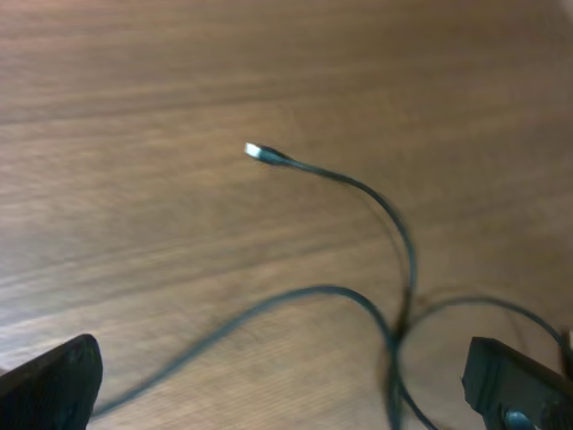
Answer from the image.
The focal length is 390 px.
forward reach from fingertips to the white-tipped plug @ (256,152) (cm) = 18.9
the white-tipped plug @ (256,152) lateral offset relative to the gripper (cm) = 2.5 to the left
